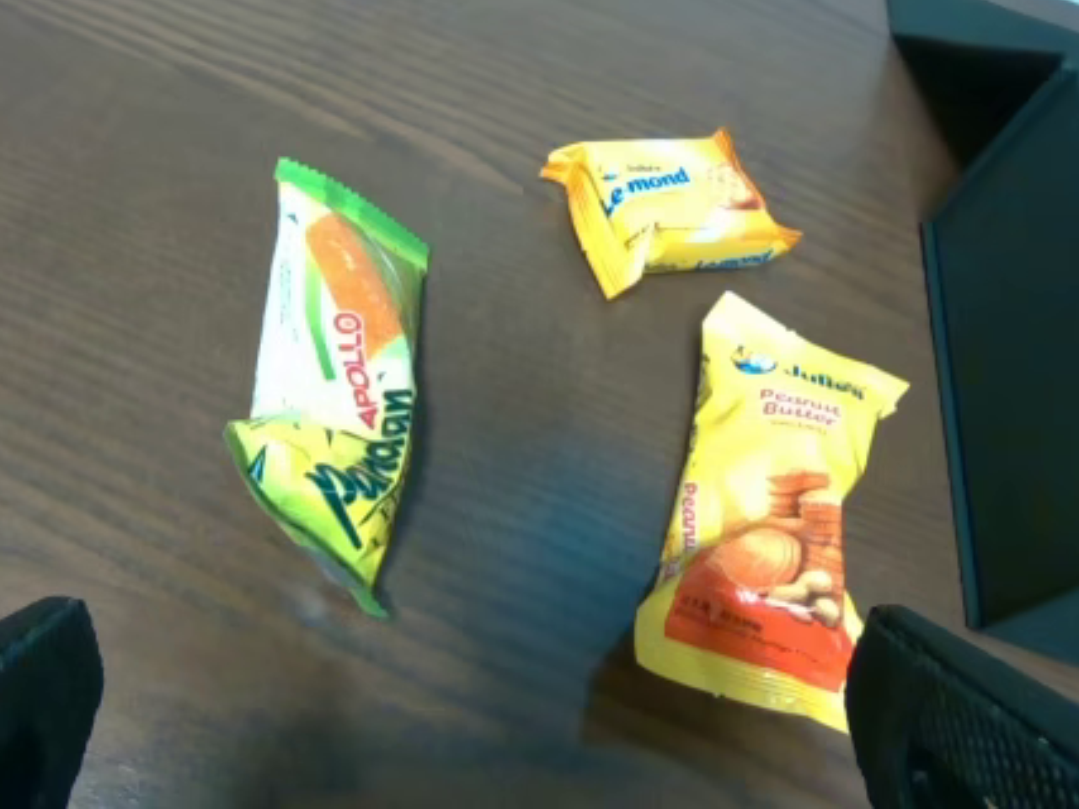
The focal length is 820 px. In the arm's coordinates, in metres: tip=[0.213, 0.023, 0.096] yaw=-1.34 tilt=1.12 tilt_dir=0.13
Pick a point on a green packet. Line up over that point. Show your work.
Green packet: at (319, 443)
Going straight down, the gripper lands at: (361, 799)
Offset right in the image: about -0.019 m
Offset up in the image: about 0.071 m
Image right, in the arm's axes = (cos(yaw), sin(yaw)) = (cos(-1.34), sin(-1.34)) = (0.229, -0.973)
Image up, in the arm's axes = (-sin(yaw), cos(yaw)) = (0.973, 0.229)
Move = offset right * image right + offset up * image up = -0.019 * (0.229, -0.973) + 0.071 * (0.973, 0.229) = (0.065, 0.035) m
New position = tip + move = (0.213, 0.023) + (0.065, 0.035) = (0.278, 0.058) m
Distance to move = sqrt(0.065^2 + 0.035^2) = 0.074 m
Lined up before the move (within 0.02 m)? 0.074 >= 0.02, so no
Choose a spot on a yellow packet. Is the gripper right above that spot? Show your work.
Yellow packet: at (746, 615)
Going straight down, the gripper lands at: (361, 799)
Offset right in the image: about 0.086 m
Offset up in the image: about 0.039 m
Image right, in the arm's axes = (cos(yaw), sin(yaw)) = (cos(-1.34), sin(-1.34)) = (0.229, -0.973)
Image up, in the arm's axes = (-sin(yaw), cos(yaw)) = (0.973, 0.229)
Move = offset right * image right + offset up * image up = 0.086 * (0.229, -0.973) + 0.039 * (0.973, 0.229) = (0.058, -0.075) m
New position = tip + move = (0.213, 0.023) + (0.058, -0.075) = (0.271, -0.052) m
Distance to move = sqrt(0.058^2 + (-0.075)^2) = 0.095 m
Lined up (within 0.02 m)? 0.095 >= 0.02, so no
